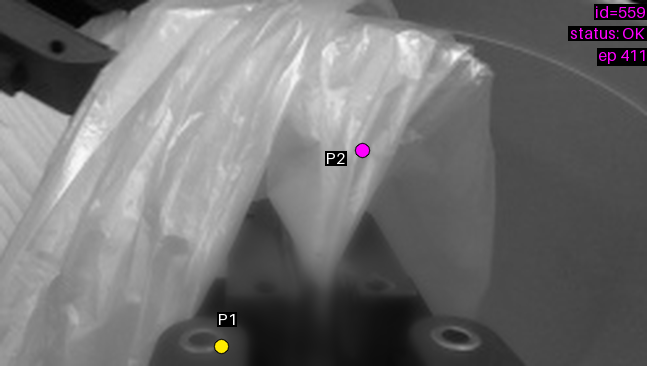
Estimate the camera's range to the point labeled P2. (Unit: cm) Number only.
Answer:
10.1
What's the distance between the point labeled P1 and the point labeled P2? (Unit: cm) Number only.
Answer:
4.7
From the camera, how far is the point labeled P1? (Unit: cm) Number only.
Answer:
6.7
